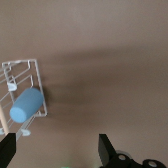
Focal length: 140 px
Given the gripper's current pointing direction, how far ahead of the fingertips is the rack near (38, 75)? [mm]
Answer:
Around 346 mm to go.
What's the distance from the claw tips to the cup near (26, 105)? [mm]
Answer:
It's 278 mm.
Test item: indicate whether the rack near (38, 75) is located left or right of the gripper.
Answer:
Hmm, left.
